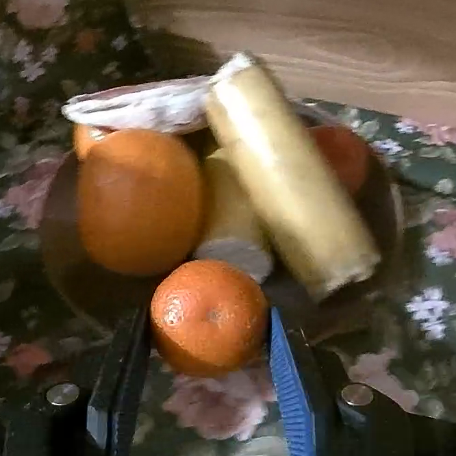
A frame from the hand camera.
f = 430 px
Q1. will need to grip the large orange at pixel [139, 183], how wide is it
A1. About 0.053 m.

